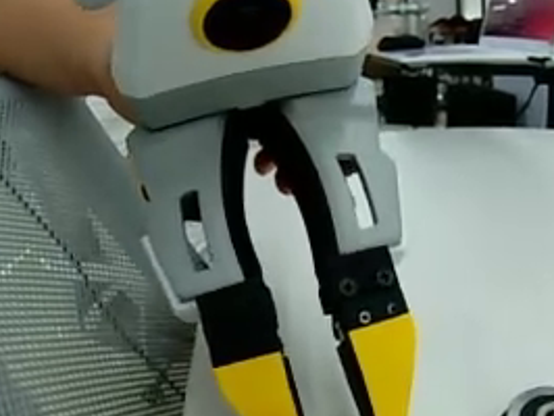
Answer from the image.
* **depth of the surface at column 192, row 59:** 4.5 in
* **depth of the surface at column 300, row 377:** 7.4 in
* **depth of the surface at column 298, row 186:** 5.9 in
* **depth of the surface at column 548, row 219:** 11.9 in
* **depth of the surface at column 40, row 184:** 9.2 in
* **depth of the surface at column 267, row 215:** 14.5 in
